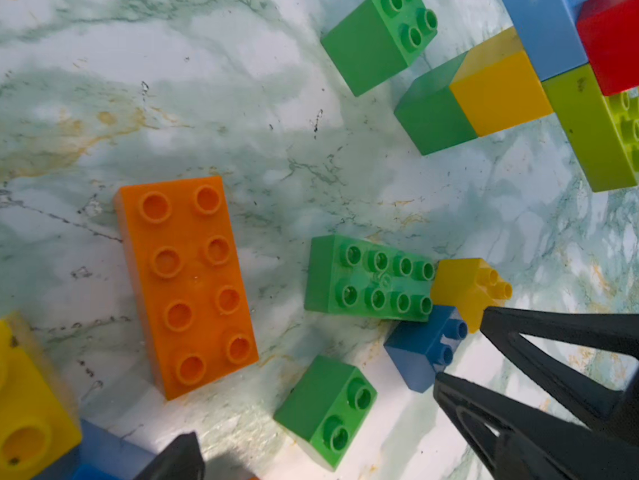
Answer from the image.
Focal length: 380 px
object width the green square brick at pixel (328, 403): 1.2 inches
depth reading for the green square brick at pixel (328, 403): 5.7 inches
